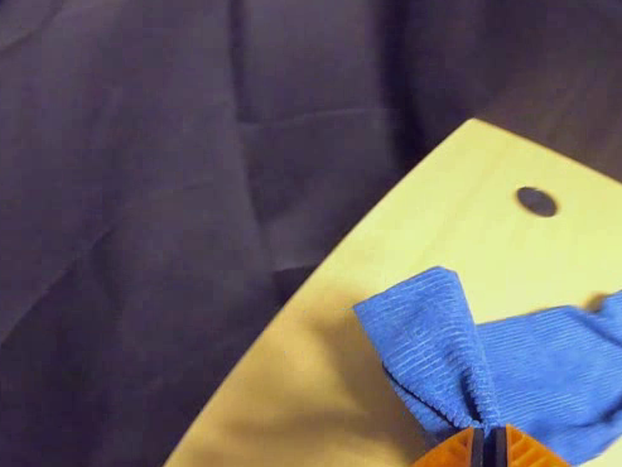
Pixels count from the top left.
depth at the surface at 246,92: 565 millimeters
depth order the surface at 539,68 vs the surface at 380,157 - farther: the surface at 380,157
the surface at 302,128 / the surface at 539,68 distance: 359 millimeters
